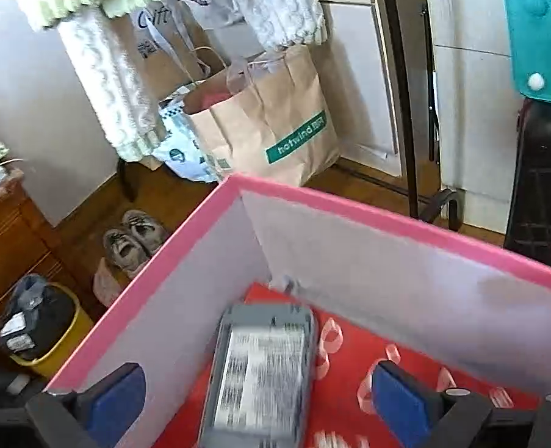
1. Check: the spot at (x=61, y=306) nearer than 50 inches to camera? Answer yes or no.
yes
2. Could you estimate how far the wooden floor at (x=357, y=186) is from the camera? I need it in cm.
129.2 centimeters
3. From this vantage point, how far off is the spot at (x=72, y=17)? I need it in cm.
68.4 centimeters
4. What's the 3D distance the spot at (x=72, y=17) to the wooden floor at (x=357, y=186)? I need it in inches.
34.8 inches
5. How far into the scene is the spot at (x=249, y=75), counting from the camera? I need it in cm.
105.2 centimeters
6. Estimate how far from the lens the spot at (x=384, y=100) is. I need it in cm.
115.5 centimeters
